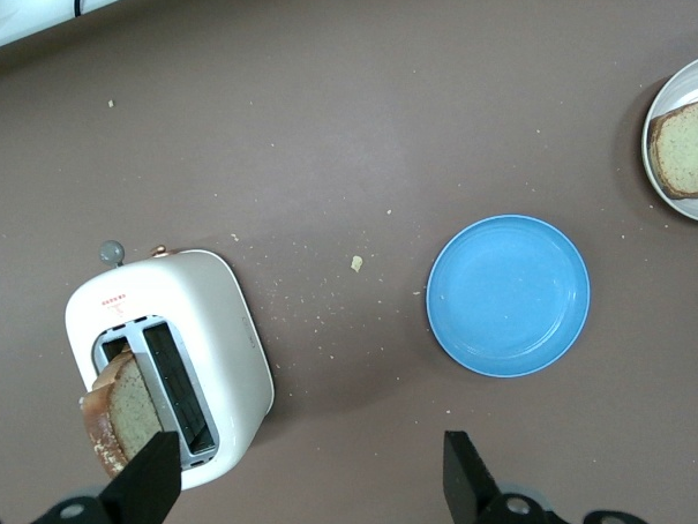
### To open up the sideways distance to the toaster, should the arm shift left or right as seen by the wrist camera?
right

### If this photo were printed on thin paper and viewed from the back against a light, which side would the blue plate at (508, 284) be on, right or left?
left

